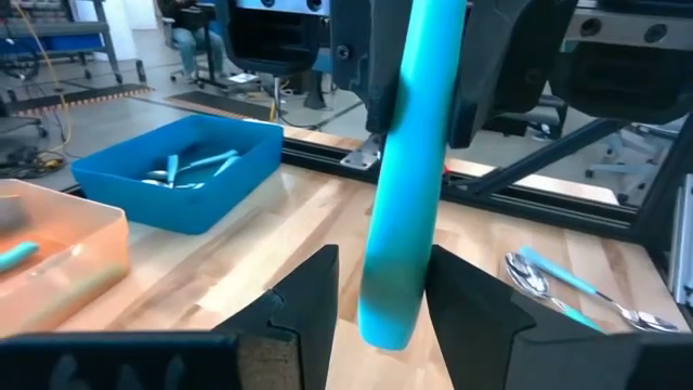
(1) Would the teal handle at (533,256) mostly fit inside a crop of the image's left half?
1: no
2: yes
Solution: 1: no
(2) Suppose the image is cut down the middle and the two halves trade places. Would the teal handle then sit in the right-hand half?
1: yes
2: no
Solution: 2: no
